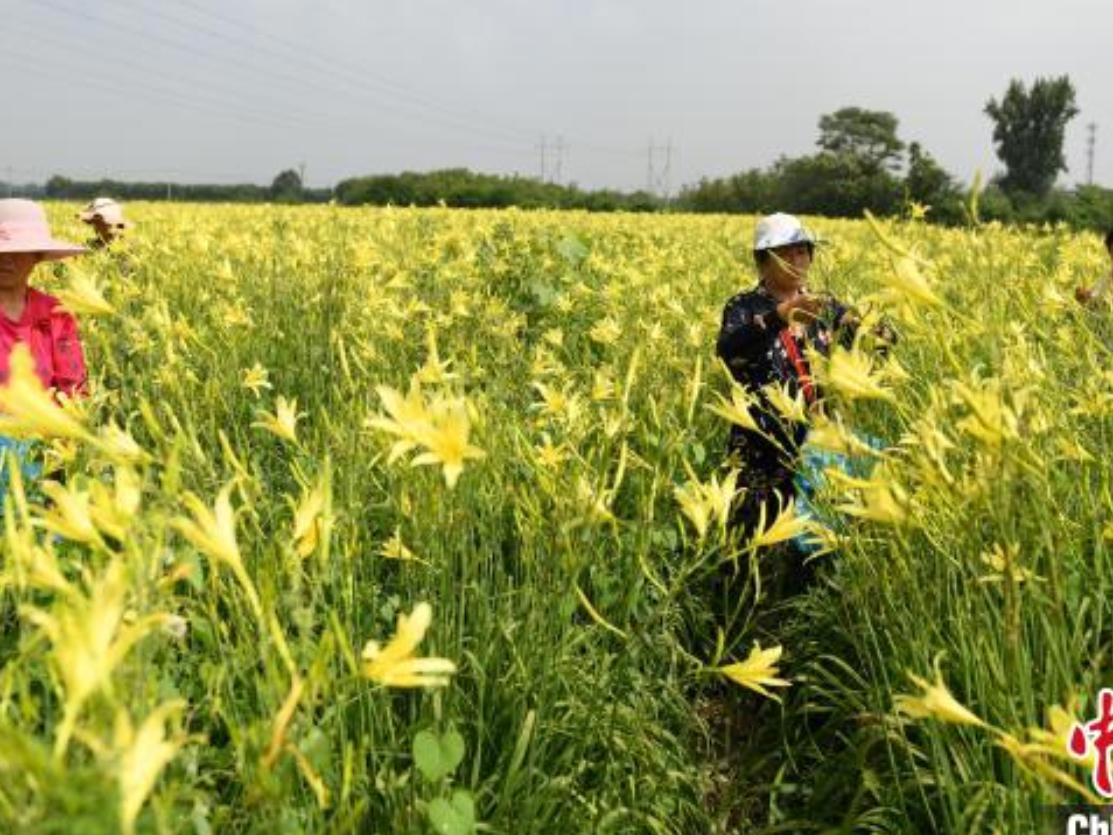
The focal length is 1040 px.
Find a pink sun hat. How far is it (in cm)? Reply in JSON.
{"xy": [10, 234], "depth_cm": 272.6}
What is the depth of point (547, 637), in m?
1.796
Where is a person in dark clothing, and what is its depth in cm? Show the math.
Position in the image: (778, 360)
Opposite edges: (754, 530), (794, 218)
Size in pixels = √((794 − 754)² + (530 − 218)²) = 315 px
True size ≈ 86.7 cm
Depth = focal length × true size / size in pixels = 1040 × 86.7 / 315 = 286.2 cm
